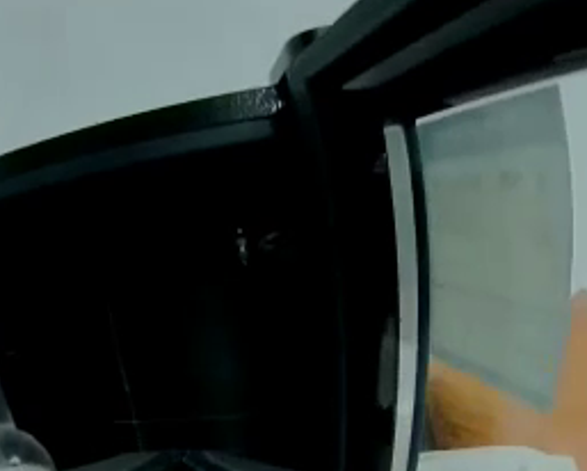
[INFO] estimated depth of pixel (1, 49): 45.5 cm.
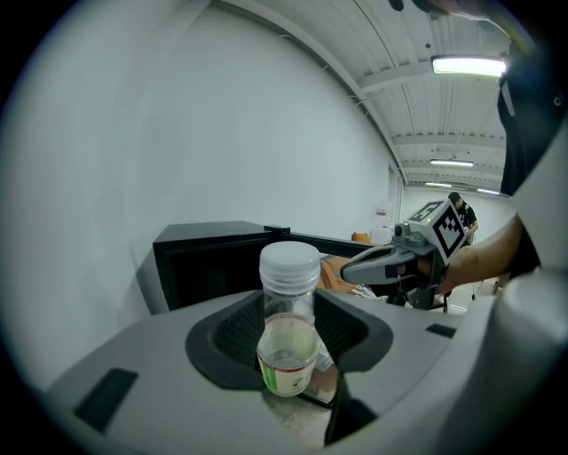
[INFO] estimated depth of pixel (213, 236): 32.5 cm.
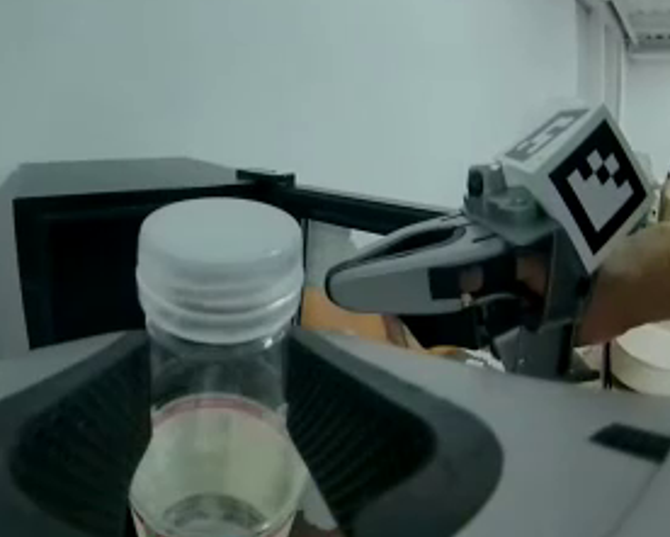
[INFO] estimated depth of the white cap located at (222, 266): 9.3 cm.
